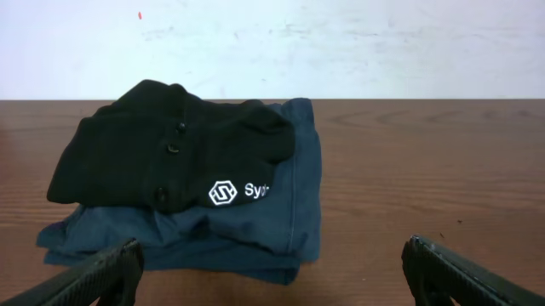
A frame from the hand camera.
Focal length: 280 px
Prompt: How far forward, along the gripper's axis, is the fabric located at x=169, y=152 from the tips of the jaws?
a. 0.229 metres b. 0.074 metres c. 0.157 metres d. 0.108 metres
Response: c

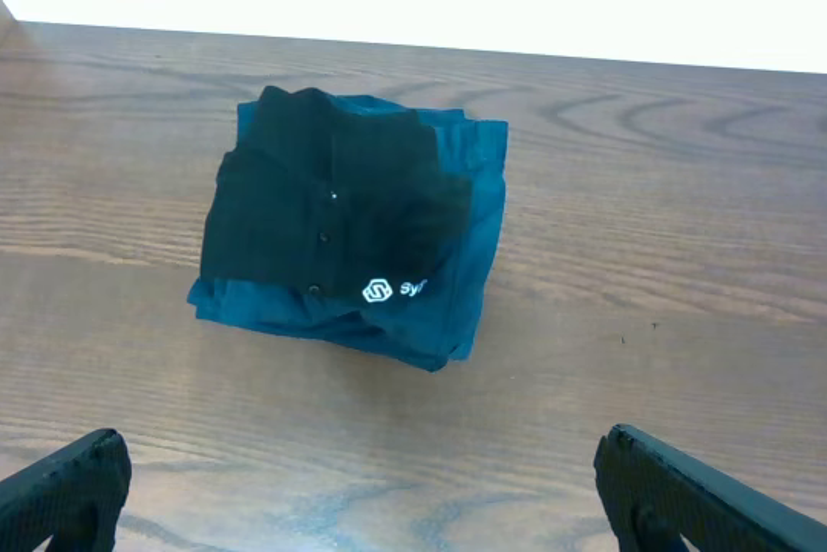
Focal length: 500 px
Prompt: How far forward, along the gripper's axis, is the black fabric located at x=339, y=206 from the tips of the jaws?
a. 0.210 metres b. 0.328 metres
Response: b

